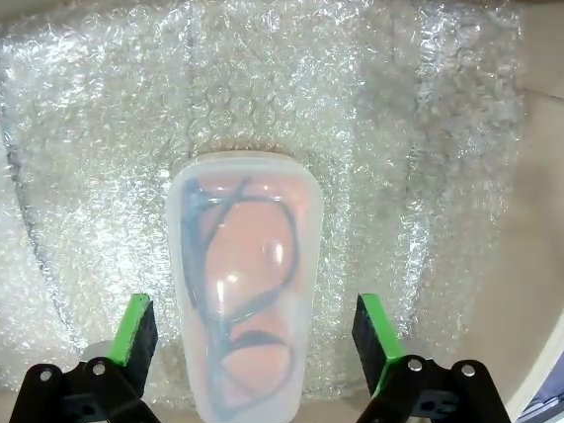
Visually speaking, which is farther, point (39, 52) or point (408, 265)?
point (408, 265)

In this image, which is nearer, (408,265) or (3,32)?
(3,32)

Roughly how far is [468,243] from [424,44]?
0.090 meters

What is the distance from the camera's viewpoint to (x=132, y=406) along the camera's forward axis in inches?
2.89

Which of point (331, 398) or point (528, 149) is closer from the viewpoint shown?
point (528, 149)

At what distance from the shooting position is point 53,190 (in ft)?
0.462

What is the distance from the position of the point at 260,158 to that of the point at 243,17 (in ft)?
0.180

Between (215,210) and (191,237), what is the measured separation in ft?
0.050

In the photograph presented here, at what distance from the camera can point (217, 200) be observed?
13.4 centimetres

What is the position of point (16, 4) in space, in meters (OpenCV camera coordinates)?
(-0.094, -0.074, 0.085)

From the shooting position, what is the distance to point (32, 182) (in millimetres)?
137

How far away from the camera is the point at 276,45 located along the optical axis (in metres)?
0.127

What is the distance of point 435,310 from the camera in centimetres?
17.3

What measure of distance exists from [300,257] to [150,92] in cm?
9.4

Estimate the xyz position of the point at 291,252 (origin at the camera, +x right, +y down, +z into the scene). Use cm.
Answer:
(0.4, 1.8, 15.2)

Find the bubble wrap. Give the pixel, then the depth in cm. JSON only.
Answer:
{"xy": [378, 118], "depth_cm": 14.4}

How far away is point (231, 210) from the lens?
13.6 centimetres

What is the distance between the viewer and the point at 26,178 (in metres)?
0.136

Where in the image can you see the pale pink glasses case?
(245, 295)
